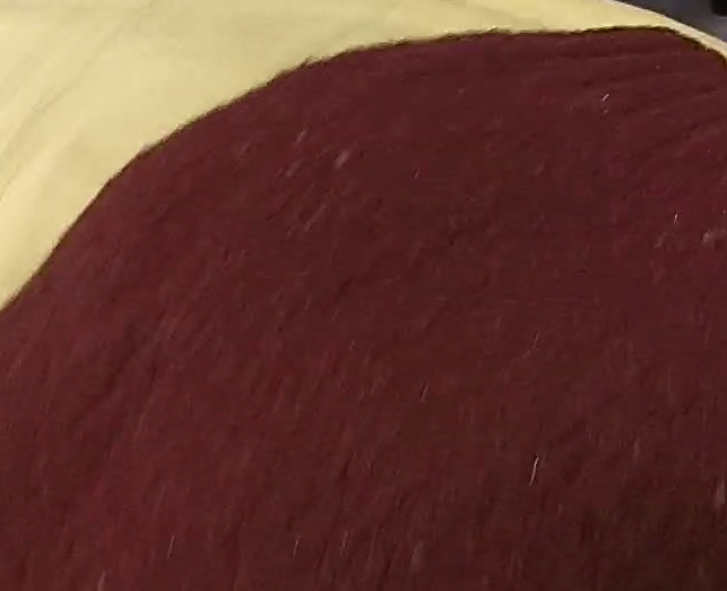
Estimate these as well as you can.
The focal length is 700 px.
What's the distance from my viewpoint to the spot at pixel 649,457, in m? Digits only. 0.107
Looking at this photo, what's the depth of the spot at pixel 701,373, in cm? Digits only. 11.5
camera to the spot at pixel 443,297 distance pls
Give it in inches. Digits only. 5.3
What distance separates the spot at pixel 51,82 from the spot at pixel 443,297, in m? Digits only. 0.184
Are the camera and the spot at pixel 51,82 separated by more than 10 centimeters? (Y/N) Y
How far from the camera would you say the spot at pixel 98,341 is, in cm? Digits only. 14.5
